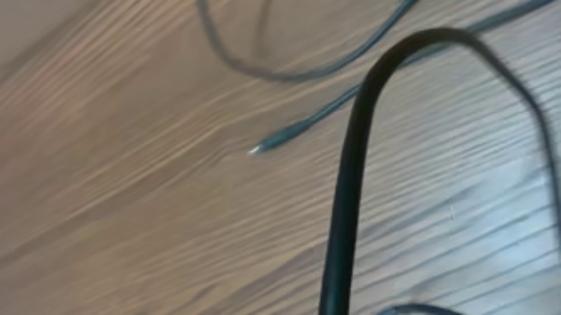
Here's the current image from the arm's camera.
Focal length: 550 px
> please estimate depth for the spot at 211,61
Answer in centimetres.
It's 41.1 centimetres away.
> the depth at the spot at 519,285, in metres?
Maybe 0.282 metres.
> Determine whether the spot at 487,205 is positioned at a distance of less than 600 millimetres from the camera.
Yes.
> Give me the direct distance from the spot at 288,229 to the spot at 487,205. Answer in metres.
roughly 0.129 metres
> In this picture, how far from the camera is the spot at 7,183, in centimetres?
It's about 52.1 centimetres away.
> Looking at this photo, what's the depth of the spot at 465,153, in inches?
That's 12.1 inches.
